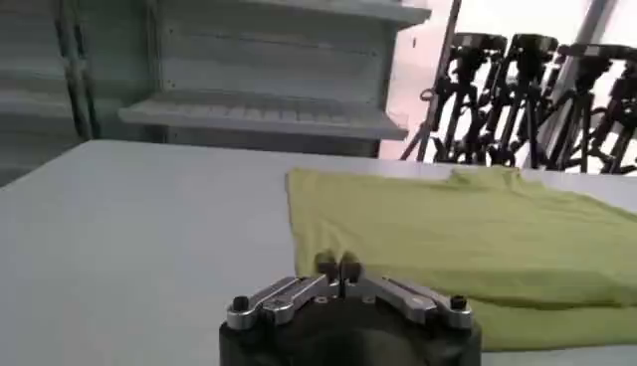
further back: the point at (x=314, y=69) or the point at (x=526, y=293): the point at (x=314, y=69)
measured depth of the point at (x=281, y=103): 1.23 m
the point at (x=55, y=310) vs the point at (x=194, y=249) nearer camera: the point at (x=55, y=310)
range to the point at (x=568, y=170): 1.37 m
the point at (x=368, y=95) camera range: 1.39 m
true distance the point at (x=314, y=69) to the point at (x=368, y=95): 0.26 m
